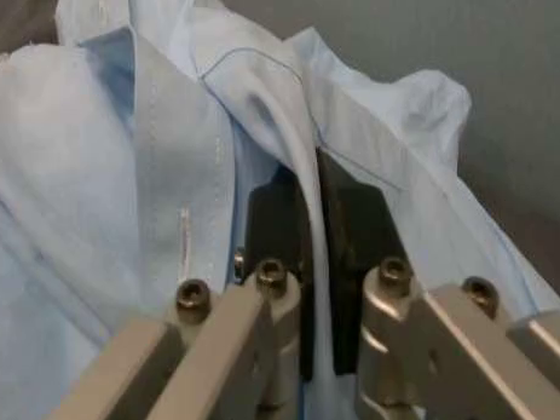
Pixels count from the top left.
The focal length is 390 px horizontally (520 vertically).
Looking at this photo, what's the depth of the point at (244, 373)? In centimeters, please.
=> Around 7.4 centimeters.
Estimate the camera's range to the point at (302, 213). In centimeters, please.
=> Around 11.2 centimeters.
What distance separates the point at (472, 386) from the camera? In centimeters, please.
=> Around 6.8 centimeters.
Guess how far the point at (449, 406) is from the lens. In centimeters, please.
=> Around 7.5 centimeters.
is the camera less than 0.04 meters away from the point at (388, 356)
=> No.
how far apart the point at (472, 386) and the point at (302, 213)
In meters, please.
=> Around 0.056 meters.
